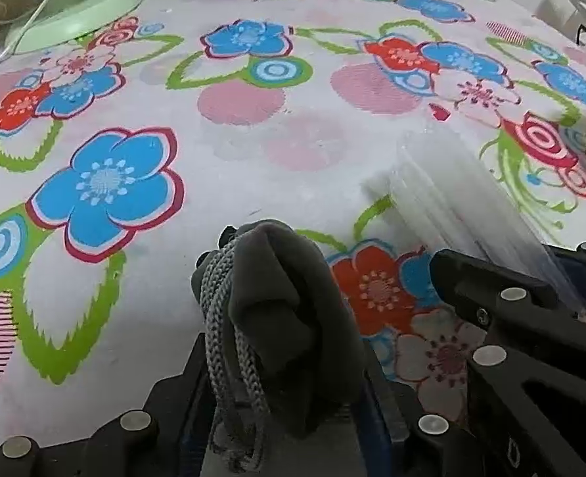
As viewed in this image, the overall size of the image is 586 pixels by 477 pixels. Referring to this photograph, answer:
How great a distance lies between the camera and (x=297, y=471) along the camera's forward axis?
110 mm

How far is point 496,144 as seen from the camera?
8.35 inches

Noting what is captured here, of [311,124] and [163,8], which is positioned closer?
[311,124]

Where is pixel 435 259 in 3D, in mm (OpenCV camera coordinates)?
(49, 7, 133)

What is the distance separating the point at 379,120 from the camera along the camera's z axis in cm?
22.2

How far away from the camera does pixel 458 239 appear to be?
0.127 m

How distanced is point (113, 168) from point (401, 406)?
0.181m

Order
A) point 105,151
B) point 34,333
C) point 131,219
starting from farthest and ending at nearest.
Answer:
point 105,151, point 131,219, point 34,333

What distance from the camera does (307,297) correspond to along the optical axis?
88mm

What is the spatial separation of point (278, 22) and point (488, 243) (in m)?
0.287

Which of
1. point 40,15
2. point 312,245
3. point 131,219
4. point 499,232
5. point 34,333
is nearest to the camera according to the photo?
point 312,245

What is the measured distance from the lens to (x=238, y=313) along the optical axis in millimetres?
80

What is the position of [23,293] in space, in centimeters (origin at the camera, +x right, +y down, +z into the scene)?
(-11.7, 2.4, 14.7)

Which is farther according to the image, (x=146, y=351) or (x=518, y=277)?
(x=146, y=351)

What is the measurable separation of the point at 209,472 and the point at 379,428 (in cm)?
6.4

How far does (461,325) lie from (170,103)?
0.205 meters

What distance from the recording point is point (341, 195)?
0.600 feet

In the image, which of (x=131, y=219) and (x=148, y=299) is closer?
(x=148, y=299)

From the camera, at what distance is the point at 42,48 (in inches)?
12.76

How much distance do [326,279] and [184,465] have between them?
1.99 inches

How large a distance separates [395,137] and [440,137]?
0.082 m

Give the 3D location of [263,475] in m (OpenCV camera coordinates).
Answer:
(-0.009, 0.073, 0.109)

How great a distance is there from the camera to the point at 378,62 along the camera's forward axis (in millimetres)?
270
